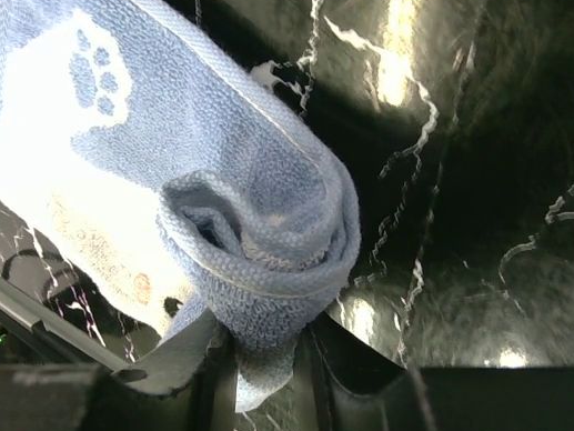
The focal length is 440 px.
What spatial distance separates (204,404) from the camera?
3.14 inches

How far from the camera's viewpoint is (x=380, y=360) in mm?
82

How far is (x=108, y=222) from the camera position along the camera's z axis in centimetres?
18.6

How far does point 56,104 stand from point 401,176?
0.136 m

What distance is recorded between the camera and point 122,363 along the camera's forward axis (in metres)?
0.289

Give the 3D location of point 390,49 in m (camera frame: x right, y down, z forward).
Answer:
(0.025, -0.041, 0.110)

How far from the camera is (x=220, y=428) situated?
102mm

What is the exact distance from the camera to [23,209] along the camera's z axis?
200 mm

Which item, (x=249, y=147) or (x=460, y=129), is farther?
(x=249, y=147)

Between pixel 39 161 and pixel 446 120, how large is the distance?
0.170 meters

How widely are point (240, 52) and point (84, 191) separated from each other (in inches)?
3.84

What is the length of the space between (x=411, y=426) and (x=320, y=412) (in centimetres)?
4.6

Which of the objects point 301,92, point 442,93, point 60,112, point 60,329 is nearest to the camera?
point 442,93

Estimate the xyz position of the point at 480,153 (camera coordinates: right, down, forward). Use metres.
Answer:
(0.047, -0.015, 0.108)

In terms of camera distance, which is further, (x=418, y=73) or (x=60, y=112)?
(x=60, y=112)

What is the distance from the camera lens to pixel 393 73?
4.40 inches

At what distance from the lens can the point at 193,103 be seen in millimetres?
135

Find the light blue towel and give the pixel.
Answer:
(165, 188)
